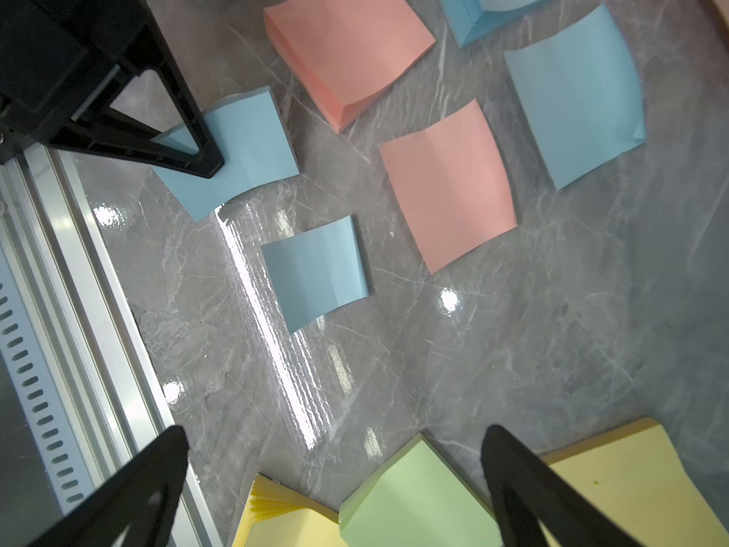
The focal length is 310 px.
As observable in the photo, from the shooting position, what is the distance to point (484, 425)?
20.8 cm

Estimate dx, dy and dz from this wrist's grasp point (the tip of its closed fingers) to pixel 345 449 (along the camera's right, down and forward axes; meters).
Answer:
(-0.006, 0.065, 0.120)

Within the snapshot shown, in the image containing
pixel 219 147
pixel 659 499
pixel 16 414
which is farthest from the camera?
pixel 16 414

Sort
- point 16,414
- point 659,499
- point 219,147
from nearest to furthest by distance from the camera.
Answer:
point 219,147
point 659,499
point 16,414

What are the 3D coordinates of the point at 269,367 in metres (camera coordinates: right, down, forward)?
(-0.069, 0.063, 0.215)

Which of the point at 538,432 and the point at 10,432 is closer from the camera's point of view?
the point at 538,432

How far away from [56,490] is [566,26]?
484 mm

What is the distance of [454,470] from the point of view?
0.211 meters

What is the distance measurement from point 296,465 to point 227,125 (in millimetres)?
214

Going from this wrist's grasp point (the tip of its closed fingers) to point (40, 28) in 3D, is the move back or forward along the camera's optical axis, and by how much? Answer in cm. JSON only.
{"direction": "back", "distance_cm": 1.8}

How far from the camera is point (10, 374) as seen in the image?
23.0cm

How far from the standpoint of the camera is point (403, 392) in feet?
0.690

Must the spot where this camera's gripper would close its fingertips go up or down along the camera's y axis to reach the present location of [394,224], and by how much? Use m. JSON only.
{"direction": "up", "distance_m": 0.079}

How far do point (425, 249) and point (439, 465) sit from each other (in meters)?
0.129

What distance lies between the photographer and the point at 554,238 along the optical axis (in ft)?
0.650

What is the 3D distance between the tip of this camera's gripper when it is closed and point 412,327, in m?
0.119

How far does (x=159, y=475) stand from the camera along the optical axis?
7.7 cm

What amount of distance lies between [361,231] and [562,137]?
126 millimetres

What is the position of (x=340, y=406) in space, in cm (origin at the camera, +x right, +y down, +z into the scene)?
(-1.8, 8.6, 21.4)

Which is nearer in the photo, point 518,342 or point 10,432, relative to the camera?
point 518,342

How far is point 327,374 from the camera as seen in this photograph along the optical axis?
0.698 ft

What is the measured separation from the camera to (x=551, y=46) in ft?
0.620

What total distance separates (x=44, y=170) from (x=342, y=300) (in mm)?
256

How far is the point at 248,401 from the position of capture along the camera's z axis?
0.218 metres

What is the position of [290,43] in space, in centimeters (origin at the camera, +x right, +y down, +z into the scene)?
(-4.6, -13.1, 18.0)

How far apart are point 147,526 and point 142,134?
6.40 inches

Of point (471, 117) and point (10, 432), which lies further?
point (10, 432)
